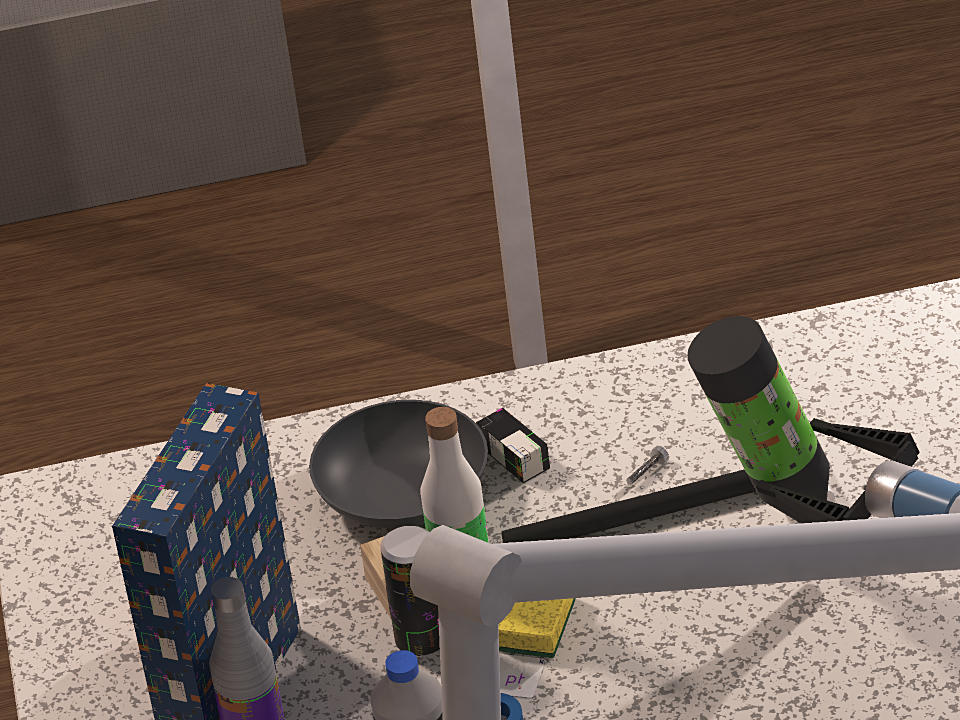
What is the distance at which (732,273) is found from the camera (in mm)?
5425

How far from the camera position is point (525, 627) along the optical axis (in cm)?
353.1

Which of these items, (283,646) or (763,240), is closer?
(283,646)

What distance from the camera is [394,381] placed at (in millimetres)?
5308

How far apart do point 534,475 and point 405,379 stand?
1.580 m

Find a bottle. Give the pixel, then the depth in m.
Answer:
(759, 410), 3.399 m

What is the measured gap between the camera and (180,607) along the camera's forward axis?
10.884 ft

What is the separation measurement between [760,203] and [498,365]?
0.531 metres

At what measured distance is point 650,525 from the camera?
3.669 m

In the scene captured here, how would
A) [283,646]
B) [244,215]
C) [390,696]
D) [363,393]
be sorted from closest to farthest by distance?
[390,696], [283,646], [363,393], [244,215]

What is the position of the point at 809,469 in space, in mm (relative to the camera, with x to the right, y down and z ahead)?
(316, 105, 3461)

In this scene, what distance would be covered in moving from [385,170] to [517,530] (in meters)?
2.126

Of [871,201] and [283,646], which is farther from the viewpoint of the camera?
[871,201]

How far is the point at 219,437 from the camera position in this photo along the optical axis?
335.9 cm

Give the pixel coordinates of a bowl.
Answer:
(384, 461)

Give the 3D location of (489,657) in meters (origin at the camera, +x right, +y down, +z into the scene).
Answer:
(0.008, 0.251, 3.043)

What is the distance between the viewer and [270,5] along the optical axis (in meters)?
5.537

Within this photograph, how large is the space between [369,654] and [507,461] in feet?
0.960

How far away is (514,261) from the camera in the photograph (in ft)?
16.863
